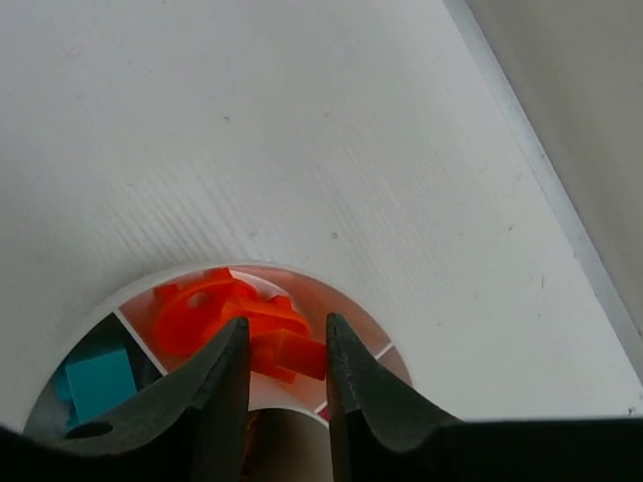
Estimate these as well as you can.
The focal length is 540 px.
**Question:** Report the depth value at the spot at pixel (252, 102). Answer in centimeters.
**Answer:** Depth: 28.5 centimeters.

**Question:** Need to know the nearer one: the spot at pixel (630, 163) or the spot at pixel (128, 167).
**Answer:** The spot at pixel (128, 167) is nearer.

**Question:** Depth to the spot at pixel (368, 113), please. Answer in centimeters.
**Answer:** Roughly 31.3 centimeters.

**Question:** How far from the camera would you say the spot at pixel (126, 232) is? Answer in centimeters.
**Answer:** 25.7 centimeters from the camera.

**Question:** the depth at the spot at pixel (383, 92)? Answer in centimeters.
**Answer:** Approximately 31.8 centimeters.

